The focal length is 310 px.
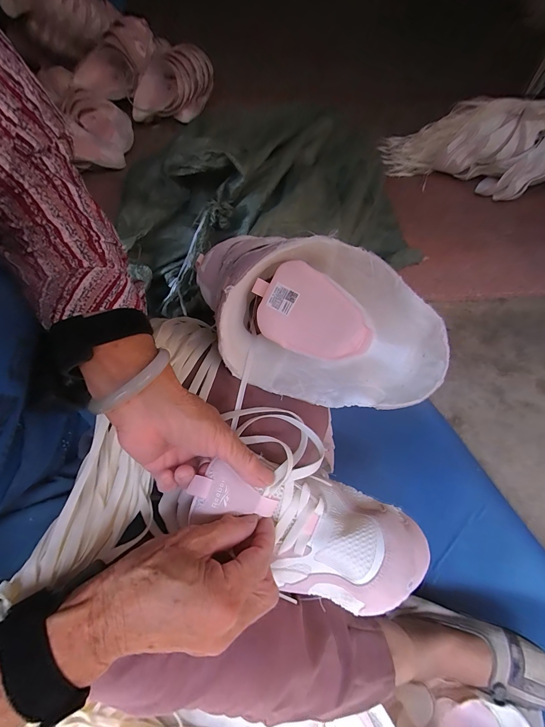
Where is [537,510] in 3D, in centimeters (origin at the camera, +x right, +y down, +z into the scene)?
(53.6, 29.7, 63.0)

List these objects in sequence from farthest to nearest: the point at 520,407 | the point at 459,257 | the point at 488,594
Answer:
the point at 459,257
the point at 520,407
the point at 488,594

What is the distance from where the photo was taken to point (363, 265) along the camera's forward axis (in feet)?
0.89

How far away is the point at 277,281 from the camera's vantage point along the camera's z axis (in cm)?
30.1

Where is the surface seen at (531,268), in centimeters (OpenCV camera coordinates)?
(73.4, -26.8, 87.9)

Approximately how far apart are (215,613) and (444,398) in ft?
2.28

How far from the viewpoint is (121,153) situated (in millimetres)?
1048

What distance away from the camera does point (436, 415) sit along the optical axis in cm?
62.7

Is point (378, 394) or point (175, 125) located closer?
point (378, 394)

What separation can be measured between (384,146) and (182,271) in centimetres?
91.2

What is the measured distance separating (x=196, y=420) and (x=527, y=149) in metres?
1.25

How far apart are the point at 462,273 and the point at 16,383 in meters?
1.13

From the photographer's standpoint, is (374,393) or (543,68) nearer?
(374,393)

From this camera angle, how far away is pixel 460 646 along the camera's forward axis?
0.44 m

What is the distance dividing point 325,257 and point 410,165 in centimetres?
102.6

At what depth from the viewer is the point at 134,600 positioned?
0.18 meters

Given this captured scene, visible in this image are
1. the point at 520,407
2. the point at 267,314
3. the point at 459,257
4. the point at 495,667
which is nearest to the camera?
the point at 267,314

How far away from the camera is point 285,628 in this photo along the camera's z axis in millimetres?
258

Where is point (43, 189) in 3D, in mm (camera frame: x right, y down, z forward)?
(-152, -116, 207)

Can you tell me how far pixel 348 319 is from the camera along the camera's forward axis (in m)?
0.30

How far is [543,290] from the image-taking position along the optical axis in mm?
840

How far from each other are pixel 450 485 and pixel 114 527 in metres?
0.59

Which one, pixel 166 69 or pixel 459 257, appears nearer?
pixel 459 257
